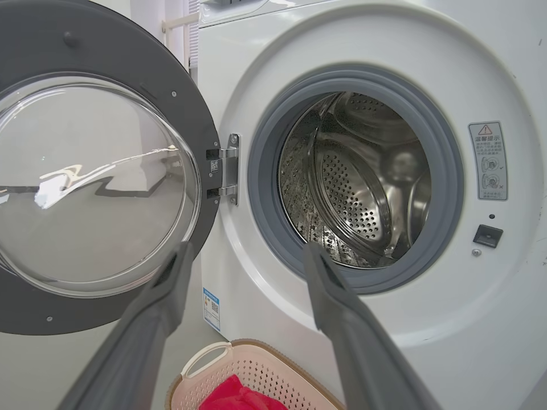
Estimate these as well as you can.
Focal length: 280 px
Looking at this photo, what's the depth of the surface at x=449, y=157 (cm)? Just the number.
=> 32.1
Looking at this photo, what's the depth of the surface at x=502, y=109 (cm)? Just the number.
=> 28.4
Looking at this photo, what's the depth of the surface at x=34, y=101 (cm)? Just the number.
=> 28.3
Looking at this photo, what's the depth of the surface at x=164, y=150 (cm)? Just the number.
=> 40.9
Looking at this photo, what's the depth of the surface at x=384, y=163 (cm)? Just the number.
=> 69.7
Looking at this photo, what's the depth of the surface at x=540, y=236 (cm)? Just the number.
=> 28.0
